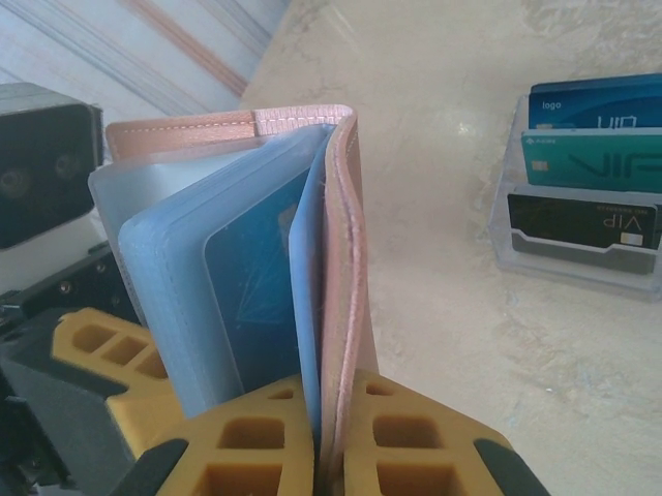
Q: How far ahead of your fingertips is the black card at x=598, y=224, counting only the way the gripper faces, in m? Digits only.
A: 0.171
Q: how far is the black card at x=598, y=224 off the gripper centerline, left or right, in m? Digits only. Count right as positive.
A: 0.170
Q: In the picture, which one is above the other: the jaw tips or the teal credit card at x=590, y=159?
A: the teal credit card at x=590, y=159
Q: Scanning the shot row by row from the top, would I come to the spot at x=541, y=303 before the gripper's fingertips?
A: yes
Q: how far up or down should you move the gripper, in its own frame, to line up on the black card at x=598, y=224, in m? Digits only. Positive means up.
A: -0.032
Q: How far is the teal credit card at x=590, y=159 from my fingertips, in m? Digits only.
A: 0.260
